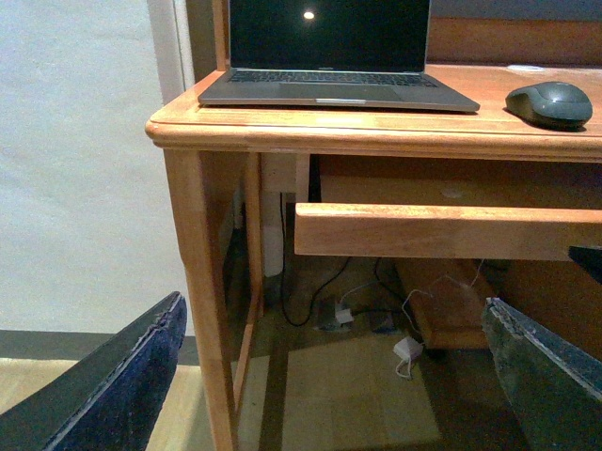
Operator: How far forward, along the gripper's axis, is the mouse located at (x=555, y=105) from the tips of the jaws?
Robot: Approx. 28.7 centimeters
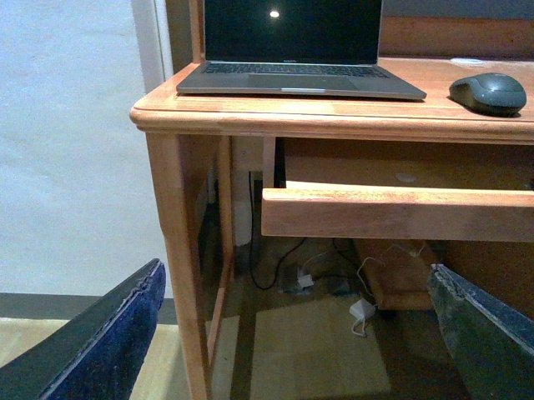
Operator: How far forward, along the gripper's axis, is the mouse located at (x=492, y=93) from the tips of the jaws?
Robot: Approx. 28.6 centimeters
